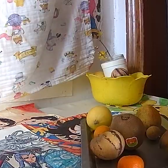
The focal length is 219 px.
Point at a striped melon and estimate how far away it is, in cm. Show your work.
Position in the image: (107, 144)
Edges: (94, 153), (123, 138)
Apparent span = √((123 - 94)² + (153 - 138)²) = 33 px
Physical span ≈ 4.9 cm
Distance from the camera = focal length × physical span / apparent span = 219 × 4.9 / 33 = 32.5 cm
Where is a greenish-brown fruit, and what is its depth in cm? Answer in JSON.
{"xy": [148, 116], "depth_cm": 42.7}
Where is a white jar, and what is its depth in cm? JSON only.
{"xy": [113, 64], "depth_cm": 66.4}
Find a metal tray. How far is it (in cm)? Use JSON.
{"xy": [89, 164], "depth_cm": 28.4}
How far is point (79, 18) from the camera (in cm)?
68.9
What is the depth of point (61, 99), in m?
0.733
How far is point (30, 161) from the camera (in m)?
0.311
